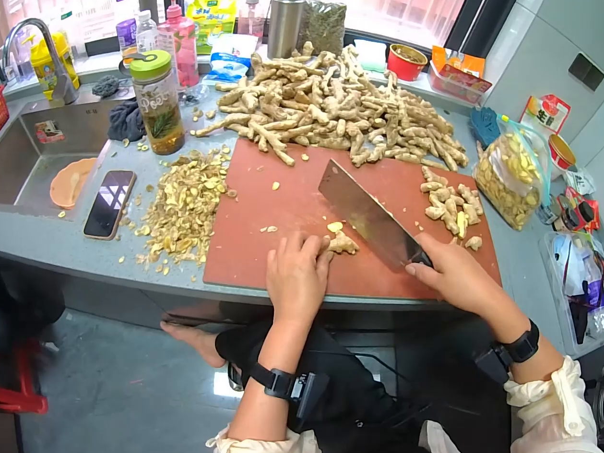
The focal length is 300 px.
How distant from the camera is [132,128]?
0.535 meters

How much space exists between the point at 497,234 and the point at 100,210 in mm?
813

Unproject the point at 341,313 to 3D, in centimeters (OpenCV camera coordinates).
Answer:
(18.0, 40.7, 132.3)

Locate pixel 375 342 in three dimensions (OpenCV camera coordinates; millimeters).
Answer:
(317, 509, 1189)

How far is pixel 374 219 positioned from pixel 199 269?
0.275 meters

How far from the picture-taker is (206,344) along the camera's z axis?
0.782 m

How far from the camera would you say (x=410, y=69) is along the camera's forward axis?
70.6 centimetres

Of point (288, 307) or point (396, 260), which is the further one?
point (396, 260)

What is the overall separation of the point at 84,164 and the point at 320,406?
88.7cm

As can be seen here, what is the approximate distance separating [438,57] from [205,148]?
2.427 feet

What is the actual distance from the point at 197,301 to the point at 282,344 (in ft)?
1.690

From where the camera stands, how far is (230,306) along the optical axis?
2.675 ft

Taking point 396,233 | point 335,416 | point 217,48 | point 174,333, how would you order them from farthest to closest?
1. point 174,333
2. point 217,48
3. point 335,416
4. point 396,233

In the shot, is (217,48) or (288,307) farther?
(217,48)

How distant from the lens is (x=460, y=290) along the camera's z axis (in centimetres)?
30.4

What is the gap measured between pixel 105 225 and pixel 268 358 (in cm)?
36.6

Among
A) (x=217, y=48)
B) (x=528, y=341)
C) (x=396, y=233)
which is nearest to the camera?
(x=528, y=341)

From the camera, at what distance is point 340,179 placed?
1.342 ft

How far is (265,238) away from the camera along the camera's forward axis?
0.463 metres

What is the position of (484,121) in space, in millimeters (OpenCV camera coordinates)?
(561, -331, 744)

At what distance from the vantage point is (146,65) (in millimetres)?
376

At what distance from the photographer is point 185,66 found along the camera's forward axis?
0.627 m
